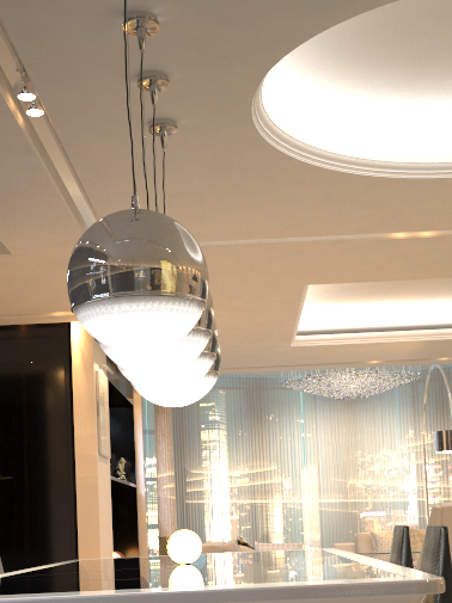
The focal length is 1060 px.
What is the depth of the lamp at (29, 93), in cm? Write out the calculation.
Edges: (22, 73), (44, 115)
Real span ≈ 19.9 cm
Span in the image = √((44 - 22)² + (115 - 73)²) = 47 px
Distance from the camera = focal length · real span / span in the image = 1060 · 19.9 / 47 = 448.8 cm
